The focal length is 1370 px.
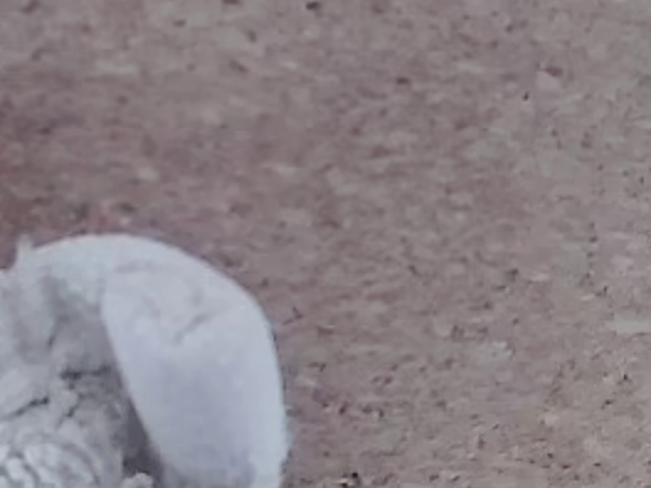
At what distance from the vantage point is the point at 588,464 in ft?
0.351

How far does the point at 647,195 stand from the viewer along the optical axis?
103mm

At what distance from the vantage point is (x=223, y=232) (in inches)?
3.85

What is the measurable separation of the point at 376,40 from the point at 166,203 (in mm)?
19

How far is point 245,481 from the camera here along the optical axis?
0.324 feet

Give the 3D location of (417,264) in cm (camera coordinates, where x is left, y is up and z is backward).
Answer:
(-0.7, -0.2, -10.1)

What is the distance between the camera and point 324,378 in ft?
0.333

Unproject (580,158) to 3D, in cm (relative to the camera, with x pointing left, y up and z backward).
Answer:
(-2.0, 0.6, -10.2)

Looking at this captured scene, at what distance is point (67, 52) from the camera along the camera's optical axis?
93mm

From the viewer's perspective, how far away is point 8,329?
93mm

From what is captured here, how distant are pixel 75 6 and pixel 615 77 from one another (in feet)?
0.133

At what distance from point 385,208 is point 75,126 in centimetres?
2.3

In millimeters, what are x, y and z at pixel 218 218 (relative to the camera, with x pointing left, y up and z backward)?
(8, 2, -98)

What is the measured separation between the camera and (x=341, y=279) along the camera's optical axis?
0.100 m

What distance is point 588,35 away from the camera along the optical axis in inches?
3.92

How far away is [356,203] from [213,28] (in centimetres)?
1.6
